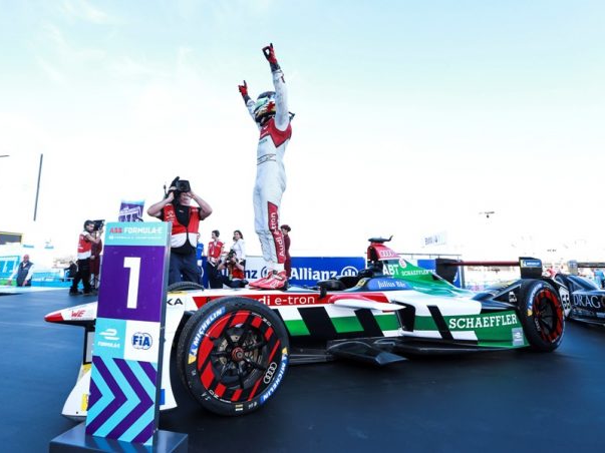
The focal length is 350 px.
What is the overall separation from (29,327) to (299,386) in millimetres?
3545

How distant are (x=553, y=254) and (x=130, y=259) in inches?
1413

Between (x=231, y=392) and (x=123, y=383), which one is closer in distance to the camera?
(x=123, y=383)

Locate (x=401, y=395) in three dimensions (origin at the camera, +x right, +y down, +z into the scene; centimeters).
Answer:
(59, 100, 209)

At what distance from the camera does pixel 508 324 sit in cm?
310

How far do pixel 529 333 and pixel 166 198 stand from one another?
3486 millimetres

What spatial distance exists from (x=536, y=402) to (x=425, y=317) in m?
0.90

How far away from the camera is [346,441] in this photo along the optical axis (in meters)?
1.50

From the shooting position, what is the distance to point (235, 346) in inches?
72.2

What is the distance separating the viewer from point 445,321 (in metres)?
2.83

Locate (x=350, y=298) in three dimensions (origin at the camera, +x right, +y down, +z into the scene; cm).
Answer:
(35, 52, 256)

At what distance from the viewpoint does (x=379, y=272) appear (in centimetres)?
320

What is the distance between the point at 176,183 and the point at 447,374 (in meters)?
2.80

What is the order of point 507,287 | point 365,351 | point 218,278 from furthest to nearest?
point 218,278 → point 507,287 → point 365,351

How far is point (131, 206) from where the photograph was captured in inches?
343

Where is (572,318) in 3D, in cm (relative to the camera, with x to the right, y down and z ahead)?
(392, 133, 518)

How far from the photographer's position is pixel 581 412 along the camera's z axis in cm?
185

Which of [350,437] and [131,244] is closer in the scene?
[131,244]

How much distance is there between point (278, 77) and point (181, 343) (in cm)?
186

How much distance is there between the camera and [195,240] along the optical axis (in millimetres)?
3584

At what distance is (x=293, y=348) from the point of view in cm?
259

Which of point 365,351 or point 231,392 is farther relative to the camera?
point 365,351

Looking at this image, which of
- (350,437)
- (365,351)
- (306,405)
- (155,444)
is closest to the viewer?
(155,444)
